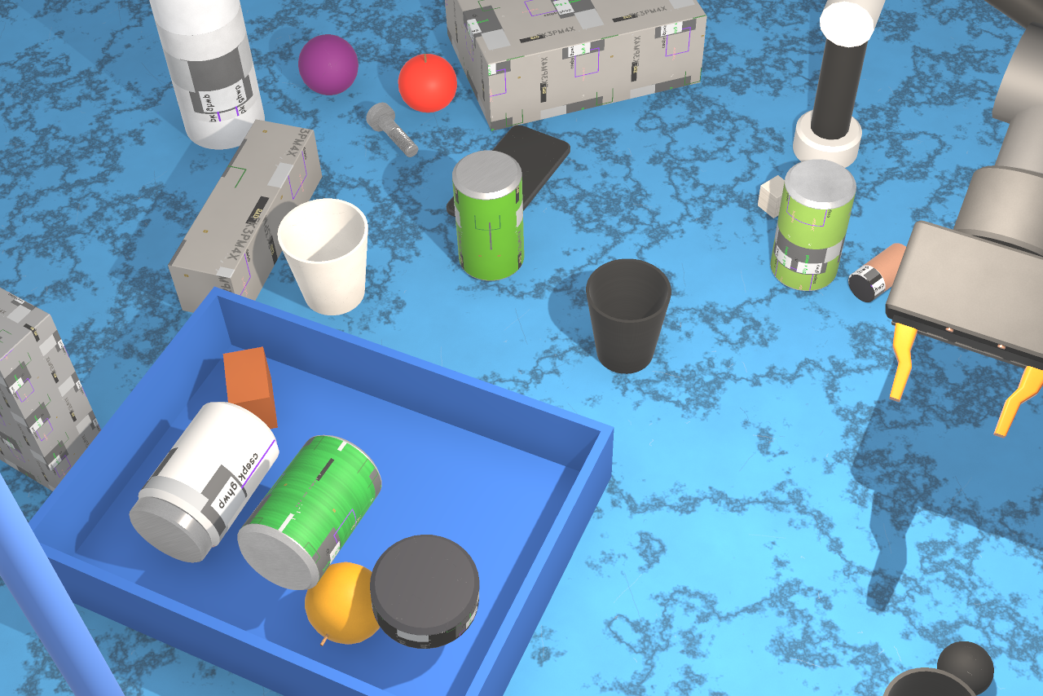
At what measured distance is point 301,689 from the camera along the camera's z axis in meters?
1.080

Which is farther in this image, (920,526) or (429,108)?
(429,108)

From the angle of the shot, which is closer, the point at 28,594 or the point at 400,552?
the point at 28,594

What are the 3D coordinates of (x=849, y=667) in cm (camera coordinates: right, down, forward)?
(26.4, 25.6, 111.5)

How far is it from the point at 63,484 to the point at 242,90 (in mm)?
509

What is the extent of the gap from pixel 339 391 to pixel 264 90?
0.451m

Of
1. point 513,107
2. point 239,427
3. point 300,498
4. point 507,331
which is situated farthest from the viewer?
point 513,107

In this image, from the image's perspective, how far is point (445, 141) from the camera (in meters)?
1.516

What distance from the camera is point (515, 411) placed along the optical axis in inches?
47.63

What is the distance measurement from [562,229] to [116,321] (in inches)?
17.94

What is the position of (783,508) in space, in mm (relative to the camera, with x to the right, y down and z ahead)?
(229, 140, 1211)

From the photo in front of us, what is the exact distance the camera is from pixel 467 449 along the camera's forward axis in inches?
49.36

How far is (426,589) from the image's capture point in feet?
3.511

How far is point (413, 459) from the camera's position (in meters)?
1.248

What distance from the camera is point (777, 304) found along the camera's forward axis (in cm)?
135.8

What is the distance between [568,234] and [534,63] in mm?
194

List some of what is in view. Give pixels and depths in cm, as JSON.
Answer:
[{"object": "ball", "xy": [968, 664], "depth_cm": 107.0}, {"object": "battery", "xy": [877, 274], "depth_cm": 133.7}]

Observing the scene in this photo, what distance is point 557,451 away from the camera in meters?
1.228
